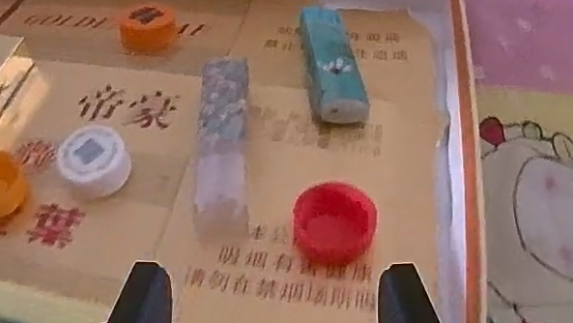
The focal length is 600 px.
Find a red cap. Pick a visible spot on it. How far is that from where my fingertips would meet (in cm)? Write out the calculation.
Where the fingertips would meet: at (283, 287), depth ≈ 12.9 cm
Red cap: at (334, 219), depth ≈ 22.2 cm
Ahead = object depth - fingertip depth = 22.2 - 12.9 = 9.3 cm
Right of the fingertips ≈ 2.0 cm
Down from the fingertips ≈ -0.1 cm
Distance = √(ahead² + right² + down²) = √(9.3² + 2.0² + (-0.1)²) = 9.5 cm
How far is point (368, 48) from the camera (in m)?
0.30
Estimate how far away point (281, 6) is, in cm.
33.6
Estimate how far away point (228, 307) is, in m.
0.20
